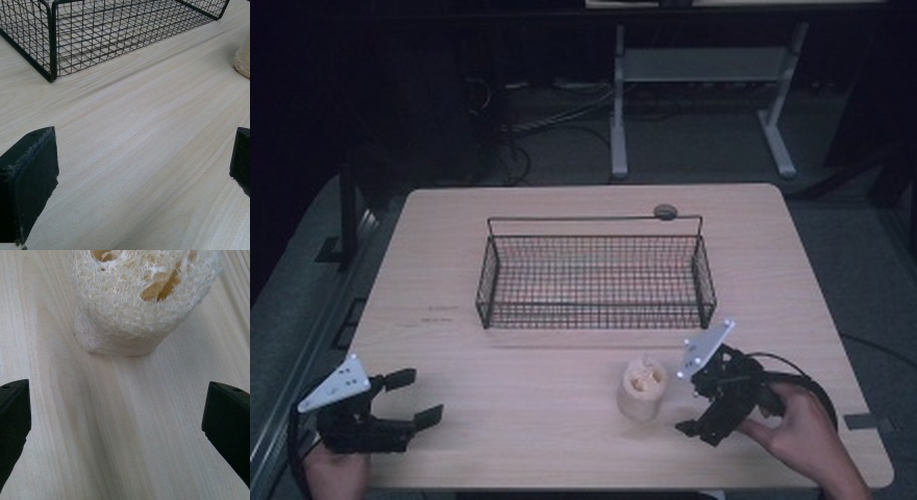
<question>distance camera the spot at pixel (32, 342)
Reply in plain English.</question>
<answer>Its depth is about 15.6 cm.</answer>
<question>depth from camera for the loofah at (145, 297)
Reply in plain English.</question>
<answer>I'd estimate 8.9 cm.</answer>
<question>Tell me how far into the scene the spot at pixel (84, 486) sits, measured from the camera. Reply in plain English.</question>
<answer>Estimated at 14.5 cm.</answer>
